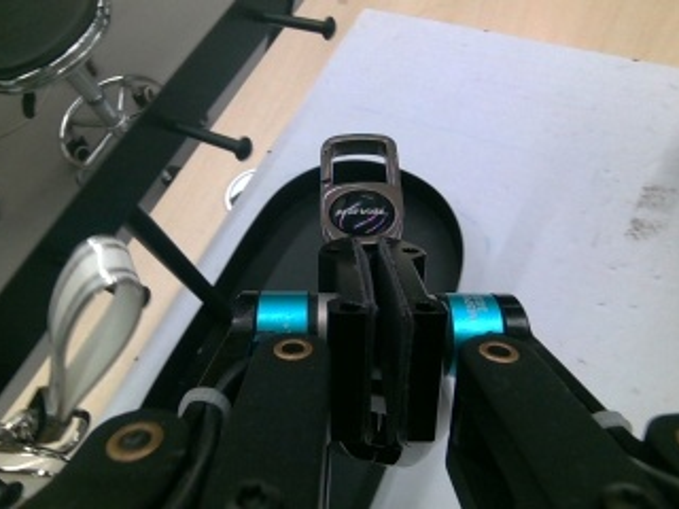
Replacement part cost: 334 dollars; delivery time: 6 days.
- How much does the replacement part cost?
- The replacement part costs 334 dollars.
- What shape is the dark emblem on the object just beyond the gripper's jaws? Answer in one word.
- Oval
- If you stretched a string from the surface at (22, 28) straight to the point at (361, 198), how long would it be? No need to be exact.
- ~1.07m
- What's the z-distance of the surface at (440, 177) from the camera? No need to be exact.
- ~0.38m
- camera to the point at (361, 198) distance pls
No need to be exact.
- ~0.15m
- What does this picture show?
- A black robot gripper with bright blue parts is over a dark tray on a pale surface, with a metal-framed object just beyond its jaws and a stool in the background.
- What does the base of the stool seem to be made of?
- It seems to be made of shiny chromed metal.
